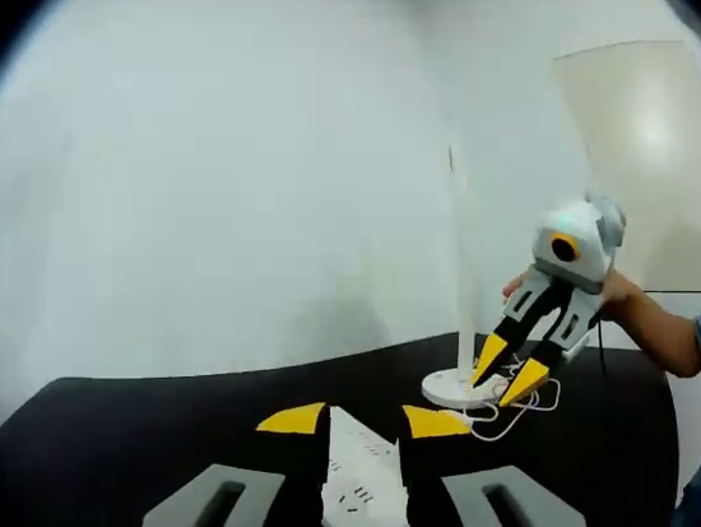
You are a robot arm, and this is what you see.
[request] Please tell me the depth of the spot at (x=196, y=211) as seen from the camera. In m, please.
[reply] Around 0.491 m.
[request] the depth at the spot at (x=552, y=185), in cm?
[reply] 59.7 cm, roughly.
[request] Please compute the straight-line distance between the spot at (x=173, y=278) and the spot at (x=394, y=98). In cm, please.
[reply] Looks like 82.4 cm.
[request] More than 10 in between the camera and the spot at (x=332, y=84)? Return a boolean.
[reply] True
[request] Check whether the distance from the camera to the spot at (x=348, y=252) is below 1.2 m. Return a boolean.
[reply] True
